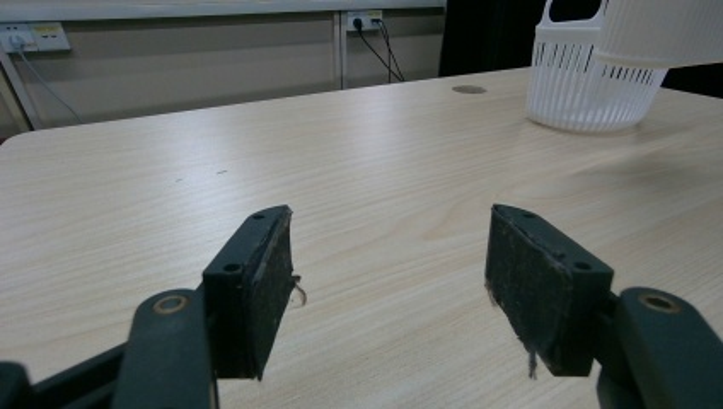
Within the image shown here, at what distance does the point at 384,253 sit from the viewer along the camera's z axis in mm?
213

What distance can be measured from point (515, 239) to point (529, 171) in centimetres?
24.2

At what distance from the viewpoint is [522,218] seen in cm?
9.2

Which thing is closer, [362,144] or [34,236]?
[34,236]

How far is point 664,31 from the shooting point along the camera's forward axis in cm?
22.6

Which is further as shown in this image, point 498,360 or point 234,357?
point 498,360

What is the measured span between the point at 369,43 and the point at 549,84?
56.69 inches

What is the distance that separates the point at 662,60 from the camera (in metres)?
0.23

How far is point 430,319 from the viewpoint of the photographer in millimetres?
171

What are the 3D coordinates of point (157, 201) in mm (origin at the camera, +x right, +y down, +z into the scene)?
(-146, -2, 263)

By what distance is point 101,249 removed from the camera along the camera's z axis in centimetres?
21.6

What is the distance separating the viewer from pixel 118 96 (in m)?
1.33

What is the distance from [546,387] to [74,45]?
5.195 feet

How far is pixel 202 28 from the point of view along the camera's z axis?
1355mm

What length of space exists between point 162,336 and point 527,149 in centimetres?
35.2

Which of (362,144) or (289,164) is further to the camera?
(362,144)

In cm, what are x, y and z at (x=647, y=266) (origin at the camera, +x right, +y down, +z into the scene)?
(15.7, 3.4, 20.2)

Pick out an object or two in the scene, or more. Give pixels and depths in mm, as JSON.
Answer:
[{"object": "white slotted basket", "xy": [587, 80], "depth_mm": 351}]
